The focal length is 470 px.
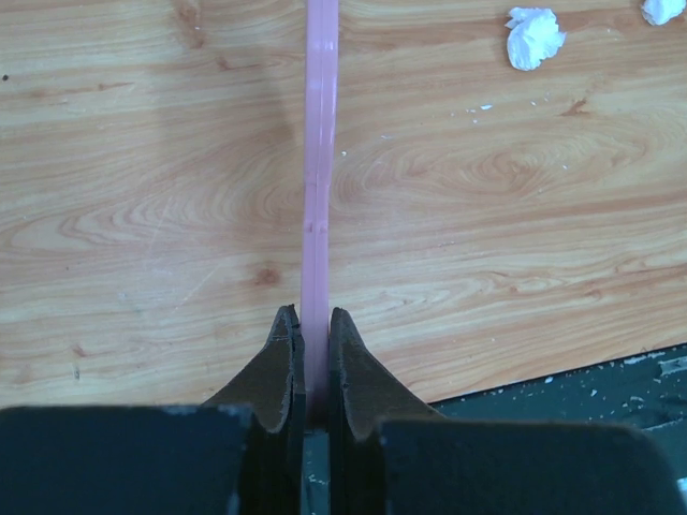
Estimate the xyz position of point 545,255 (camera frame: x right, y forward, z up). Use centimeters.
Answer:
(15.5, 36.3, 0.1)

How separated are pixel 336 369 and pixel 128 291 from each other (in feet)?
0.804

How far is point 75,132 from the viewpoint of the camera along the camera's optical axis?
0.278 meters

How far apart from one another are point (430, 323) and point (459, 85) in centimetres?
17.2

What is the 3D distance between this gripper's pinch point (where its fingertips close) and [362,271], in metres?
0.182

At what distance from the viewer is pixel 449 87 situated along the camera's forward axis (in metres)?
0.331

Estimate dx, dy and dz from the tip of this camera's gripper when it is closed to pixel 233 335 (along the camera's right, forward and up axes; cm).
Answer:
(-6.7, 16.4, -3.4)

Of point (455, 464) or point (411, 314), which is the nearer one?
point (455, 464)

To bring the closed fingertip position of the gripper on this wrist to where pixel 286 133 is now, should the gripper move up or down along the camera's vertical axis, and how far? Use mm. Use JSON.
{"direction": "up", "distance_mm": 102}

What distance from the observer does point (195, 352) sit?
30.8 centimetres

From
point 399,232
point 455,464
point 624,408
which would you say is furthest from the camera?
point 624,408

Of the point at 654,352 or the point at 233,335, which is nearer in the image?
the point at 233,335

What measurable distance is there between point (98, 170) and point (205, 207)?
6.9 cm

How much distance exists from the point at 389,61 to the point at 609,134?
7.23 inches

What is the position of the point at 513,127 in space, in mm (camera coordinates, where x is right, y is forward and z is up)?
(124, 346, 96)

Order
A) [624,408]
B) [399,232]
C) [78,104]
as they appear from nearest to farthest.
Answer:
[78,104] < [399,232] < [624,408]

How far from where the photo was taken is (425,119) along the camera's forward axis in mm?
330

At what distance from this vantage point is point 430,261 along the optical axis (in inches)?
13.43

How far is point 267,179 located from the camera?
0.309 metres

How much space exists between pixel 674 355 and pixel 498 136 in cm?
24.4

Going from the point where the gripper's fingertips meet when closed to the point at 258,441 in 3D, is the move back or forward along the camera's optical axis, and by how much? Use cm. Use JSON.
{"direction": "back", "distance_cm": 11.0}

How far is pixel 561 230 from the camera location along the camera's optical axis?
0.364 metres

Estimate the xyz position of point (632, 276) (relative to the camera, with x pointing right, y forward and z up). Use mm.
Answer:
(234, 383, -15)

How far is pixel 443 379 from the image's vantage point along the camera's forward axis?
35.3 cm

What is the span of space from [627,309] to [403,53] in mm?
271

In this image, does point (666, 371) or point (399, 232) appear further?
point (666, 371)

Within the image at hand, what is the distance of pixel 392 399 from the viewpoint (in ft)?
0.255
